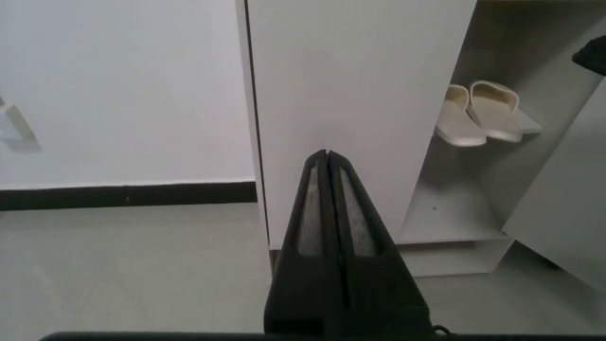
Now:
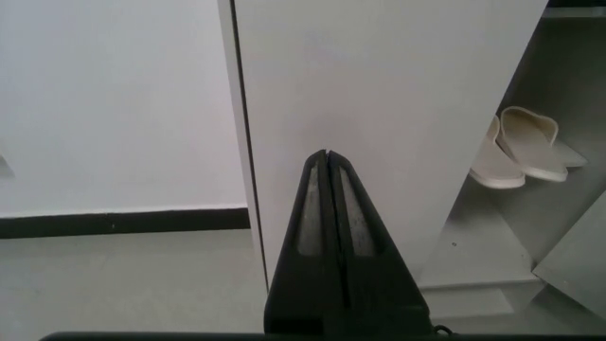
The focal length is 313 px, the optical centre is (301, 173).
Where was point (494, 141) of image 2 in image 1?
[464, 111]
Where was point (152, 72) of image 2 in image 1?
[168, 53]
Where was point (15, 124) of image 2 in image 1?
[45, 101]
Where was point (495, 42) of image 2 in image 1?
[448, 16]
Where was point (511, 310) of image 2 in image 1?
[485, 269]
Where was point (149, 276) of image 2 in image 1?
[161, 241]
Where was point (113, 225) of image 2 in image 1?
[127, 197]
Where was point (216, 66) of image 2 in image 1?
[224, 48]
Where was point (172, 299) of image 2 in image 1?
[183, 260]
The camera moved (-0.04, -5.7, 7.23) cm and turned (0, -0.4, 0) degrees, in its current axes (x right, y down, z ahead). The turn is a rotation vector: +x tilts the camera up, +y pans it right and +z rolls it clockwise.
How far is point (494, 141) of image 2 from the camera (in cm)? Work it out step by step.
Same point in image 1: (464, 111)
Lens distortion: small
With the camera's turn undone = (464, 111) rotated by (0, 0.4, 0) degrees = (467, 111)
Disparity in y = 111 − 141 = -30 px
Pixels from centre = 111 − 173 = -62 px
Depth = (focal length × move down − pixels from centre × move ahead) ÷ disparity = (313 × (-5.7) − (-62) × 7.23) ÷ (-30) = (-1784.1 − (-448.26)) ÷ (-30) = -1335.84 ÷ (-30) = 44.5 cm
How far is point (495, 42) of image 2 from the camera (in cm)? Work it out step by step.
Same point in image 1: (448, 16)
Lens distortion: small
With the camera's turn undone = (448, 16) rotated by (0, 0.4, 0) degrees = (451, 15)
Disparity in x = 451 − 495 = -44 px
Pixels from centre = 451 − 301 = 150 px
Depth = (focal length × move right − pixels from centre × move ahead) ÷ disparity = (313 × (-0.04) − 150 × 7.23) ÷ (-44) = (-12.52 − 1084.5) ÷ (-44) = -1097.02 ÷ (-44) = 24.9 cm
